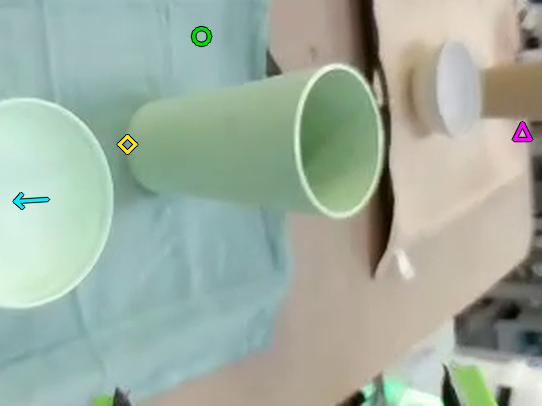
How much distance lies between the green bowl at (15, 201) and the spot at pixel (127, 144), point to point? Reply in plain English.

About 106 mm apart.

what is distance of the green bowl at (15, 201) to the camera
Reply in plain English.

It's about 391 mm away.

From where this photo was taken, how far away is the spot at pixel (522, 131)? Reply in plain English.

Depth: 1041 mm.

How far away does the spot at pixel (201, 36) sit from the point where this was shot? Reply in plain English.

520 mm from the camera.

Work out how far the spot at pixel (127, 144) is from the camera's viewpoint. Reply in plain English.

Maybe 473 mm.

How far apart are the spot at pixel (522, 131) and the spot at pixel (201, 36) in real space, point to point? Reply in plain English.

It comes to 692 mm.

